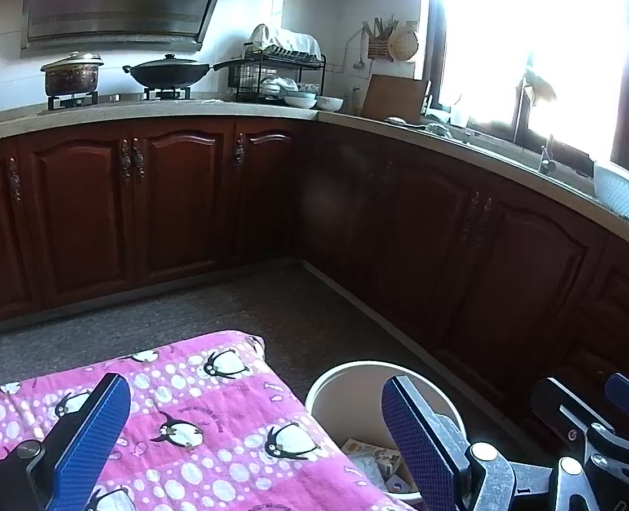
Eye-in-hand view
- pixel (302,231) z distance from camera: 1717 mm.
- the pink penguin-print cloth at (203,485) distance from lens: 259 mm.
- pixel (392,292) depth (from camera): 1362 mm.
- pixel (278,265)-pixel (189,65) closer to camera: Pixel (189,65).
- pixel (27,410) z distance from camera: 263 mm.
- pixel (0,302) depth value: 881 mm.
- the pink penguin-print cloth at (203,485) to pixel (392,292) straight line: 1179 mm.
